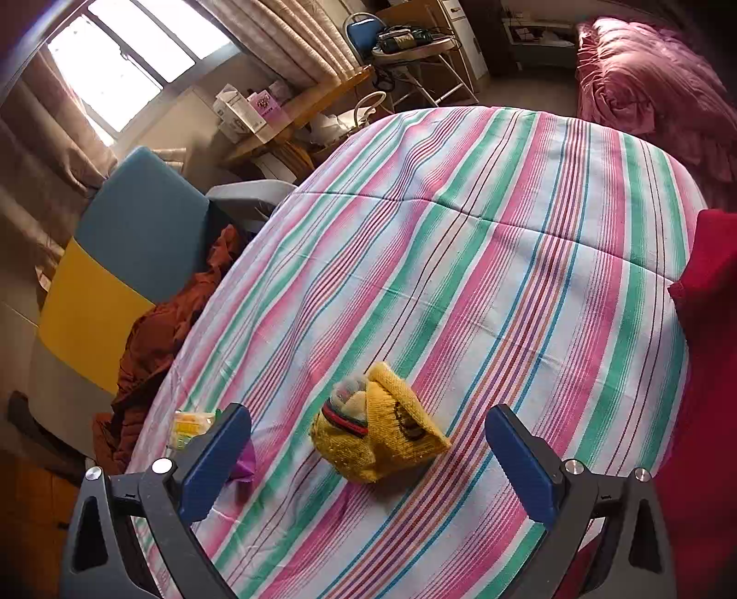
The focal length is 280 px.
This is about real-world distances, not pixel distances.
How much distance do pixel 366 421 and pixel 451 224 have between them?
7.10 inches

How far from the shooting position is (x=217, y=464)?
78mm

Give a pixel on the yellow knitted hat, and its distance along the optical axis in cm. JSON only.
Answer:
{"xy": [377, 431], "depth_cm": 14.1}

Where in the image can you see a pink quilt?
[654,73]

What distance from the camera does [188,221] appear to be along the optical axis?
2.362 ft

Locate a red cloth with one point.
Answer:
(709, 322)

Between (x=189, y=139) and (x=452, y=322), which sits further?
(x=189, y=139)

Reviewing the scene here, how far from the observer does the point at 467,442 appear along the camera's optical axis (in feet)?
0.493

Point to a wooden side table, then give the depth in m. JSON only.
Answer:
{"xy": [294, 124], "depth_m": 0.632}

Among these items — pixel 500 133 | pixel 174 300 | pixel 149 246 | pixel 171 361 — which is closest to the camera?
pixel 500 133

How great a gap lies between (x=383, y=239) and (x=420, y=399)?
157mm

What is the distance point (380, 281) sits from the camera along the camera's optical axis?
242mm

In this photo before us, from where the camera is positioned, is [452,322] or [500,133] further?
[500,133]

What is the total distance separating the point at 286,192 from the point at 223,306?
277 millimetres

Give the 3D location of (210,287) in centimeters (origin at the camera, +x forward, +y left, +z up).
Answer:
(47.8, 29.7, 6.8)

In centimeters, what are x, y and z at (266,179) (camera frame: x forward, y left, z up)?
(105.4, 43.3, 62.0)

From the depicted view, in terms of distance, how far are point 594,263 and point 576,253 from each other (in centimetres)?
1.7

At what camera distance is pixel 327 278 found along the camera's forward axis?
0.273m

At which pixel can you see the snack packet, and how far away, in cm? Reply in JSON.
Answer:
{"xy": [189, 426], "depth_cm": 25.8}

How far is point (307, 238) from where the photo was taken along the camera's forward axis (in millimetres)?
325

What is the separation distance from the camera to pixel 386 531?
0.145 m

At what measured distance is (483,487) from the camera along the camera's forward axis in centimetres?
13.3
